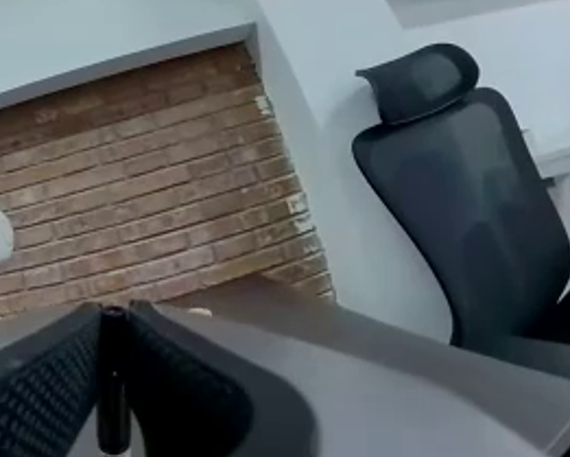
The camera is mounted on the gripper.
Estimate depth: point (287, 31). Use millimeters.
820

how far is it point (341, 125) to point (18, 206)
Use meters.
0.914

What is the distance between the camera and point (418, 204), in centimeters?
73.3

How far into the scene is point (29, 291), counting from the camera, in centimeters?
73.7

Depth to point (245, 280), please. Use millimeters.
918

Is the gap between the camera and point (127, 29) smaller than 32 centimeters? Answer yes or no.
No.

